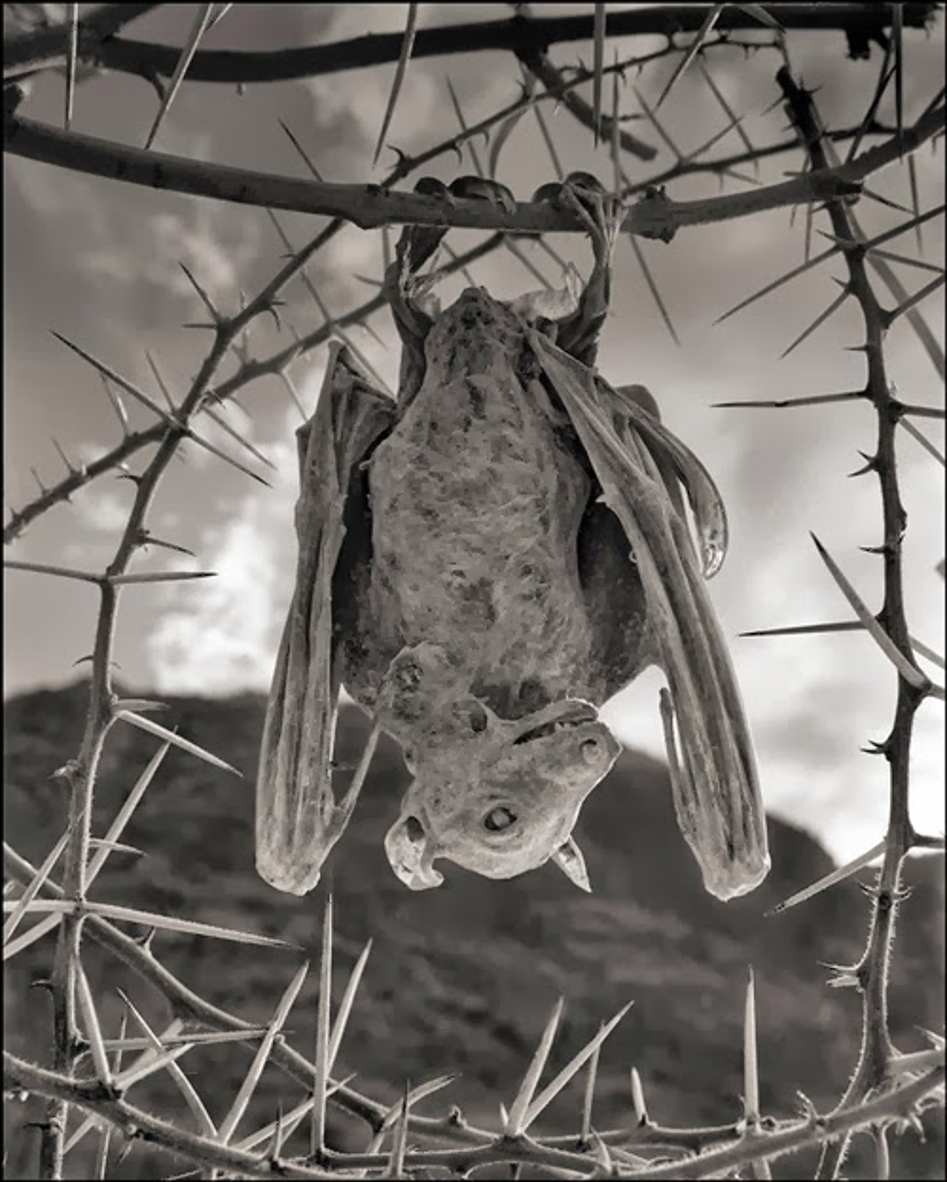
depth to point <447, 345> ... 41.4cm.
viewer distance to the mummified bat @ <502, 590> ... 39.3cm.
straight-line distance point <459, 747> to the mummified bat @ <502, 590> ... 3.4cm.
